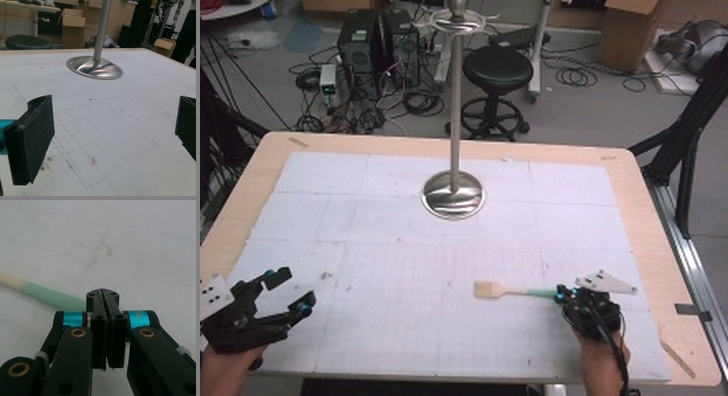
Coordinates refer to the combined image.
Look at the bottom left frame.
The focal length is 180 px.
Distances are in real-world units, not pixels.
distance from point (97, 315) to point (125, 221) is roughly 135 mm
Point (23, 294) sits 129 mm from the camera.
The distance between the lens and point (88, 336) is 65 mm.
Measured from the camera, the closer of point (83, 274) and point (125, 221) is point (83, 274).
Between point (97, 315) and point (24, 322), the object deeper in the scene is point (24, 322).
